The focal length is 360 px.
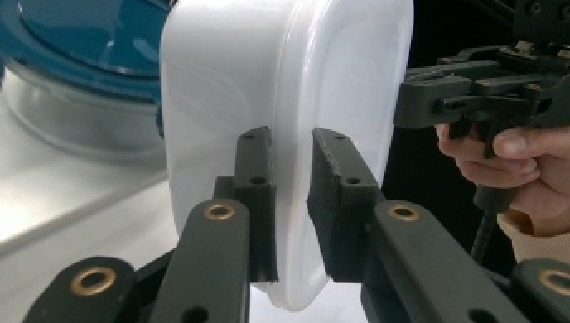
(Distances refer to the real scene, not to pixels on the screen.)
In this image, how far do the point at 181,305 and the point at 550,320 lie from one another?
55mm

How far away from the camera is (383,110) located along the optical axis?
0.643 feet

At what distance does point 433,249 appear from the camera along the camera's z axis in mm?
66

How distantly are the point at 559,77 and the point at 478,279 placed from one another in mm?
185

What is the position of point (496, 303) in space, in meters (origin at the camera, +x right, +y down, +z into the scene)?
(0.030, 0.021, 0.053)

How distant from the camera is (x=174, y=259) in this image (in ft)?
0.199

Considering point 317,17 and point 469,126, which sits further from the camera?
point 469,126

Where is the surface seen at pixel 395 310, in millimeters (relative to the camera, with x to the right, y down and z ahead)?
(22, 30, 72)

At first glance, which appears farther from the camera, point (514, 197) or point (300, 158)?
point (514, 197)

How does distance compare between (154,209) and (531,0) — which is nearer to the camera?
(531,0)

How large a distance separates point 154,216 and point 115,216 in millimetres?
48

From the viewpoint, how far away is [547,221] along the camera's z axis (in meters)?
0.277

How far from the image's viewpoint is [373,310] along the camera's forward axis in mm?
80

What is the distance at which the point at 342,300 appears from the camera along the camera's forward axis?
51.0 centimetres

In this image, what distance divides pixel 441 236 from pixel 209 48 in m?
0.111

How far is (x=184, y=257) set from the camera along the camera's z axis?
0.200 feet

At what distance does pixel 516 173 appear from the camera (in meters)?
0.238
